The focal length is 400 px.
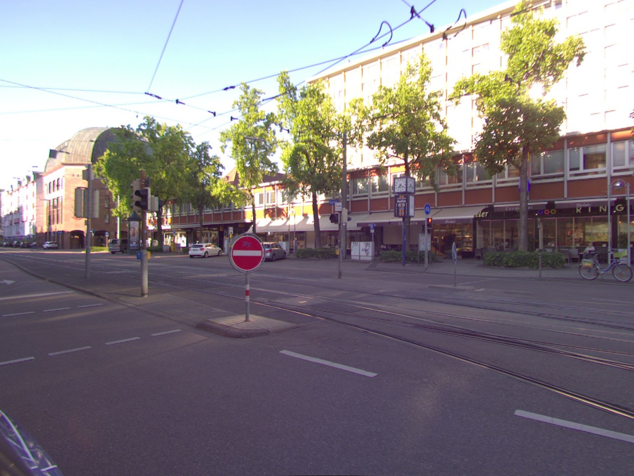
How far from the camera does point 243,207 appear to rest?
148ft

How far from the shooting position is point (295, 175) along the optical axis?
31.4 m

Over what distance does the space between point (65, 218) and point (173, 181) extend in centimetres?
3753

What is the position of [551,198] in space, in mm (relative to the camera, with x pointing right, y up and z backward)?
(15093, 2432, -24893)

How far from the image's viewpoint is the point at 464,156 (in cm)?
2908

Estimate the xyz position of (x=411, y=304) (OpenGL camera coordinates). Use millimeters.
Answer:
(2280, -1556, -9399)

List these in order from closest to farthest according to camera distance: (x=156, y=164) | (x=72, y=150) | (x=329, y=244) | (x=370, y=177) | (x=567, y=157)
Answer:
1. (x=567, y=157)
2. (x=370, y=177)
3. (x=329, y=244)
4. (x=156, y=164)
5. (x=72, y=150)

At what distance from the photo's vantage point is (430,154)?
85.2 ft

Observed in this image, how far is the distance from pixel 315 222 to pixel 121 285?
21783 mm

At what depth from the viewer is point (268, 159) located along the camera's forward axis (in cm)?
4382

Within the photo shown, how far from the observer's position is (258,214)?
47.8 m

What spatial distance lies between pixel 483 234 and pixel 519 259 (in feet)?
34.1

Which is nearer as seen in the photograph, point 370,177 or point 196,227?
point 370,177

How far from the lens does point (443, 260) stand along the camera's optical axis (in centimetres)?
3176

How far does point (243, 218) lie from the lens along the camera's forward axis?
49792mm

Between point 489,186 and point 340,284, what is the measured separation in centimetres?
2461

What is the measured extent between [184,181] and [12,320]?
49819 millimetres

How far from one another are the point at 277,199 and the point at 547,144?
2942 centimetres

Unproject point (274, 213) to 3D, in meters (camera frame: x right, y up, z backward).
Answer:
(-4.81, 2.74, -45.43)

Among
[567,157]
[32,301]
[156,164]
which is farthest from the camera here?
[156,164]

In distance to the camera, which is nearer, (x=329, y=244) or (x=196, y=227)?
(x=329, y=244)

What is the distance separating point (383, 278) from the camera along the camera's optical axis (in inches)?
715
